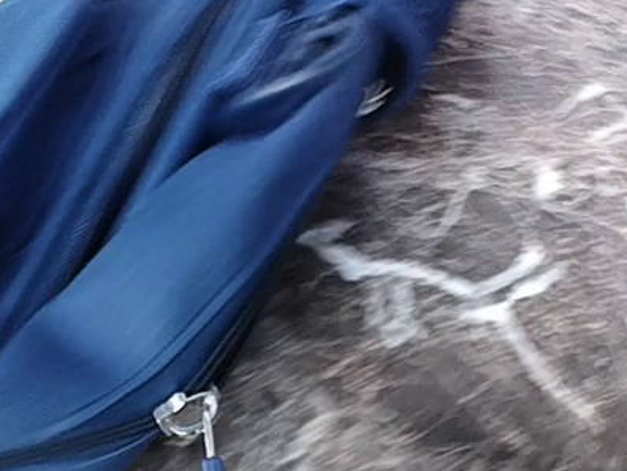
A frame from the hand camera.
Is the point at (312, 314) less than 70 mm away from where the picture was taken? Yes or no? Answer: no
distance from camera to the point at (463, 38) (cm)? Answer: 20.7 cm
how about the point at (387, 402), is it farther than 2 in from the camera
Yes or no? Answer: yes
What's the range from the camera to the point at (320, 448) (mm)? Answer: 148 mm
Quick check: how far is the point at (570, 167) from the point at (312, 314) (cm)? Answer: 9.9 cm
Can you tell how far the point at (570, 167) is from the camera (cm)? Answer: 16.9 cm
